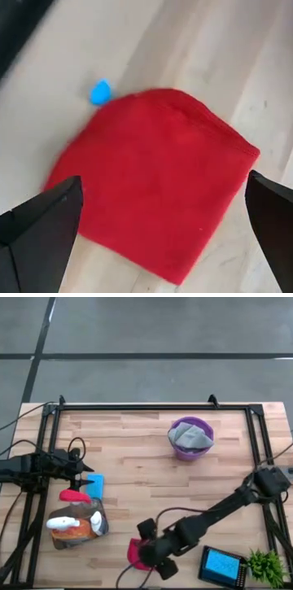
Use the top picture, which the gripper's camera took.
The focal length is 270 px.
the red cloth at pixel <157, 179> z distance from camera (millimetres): 159
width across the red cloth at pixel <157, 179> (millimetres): 100
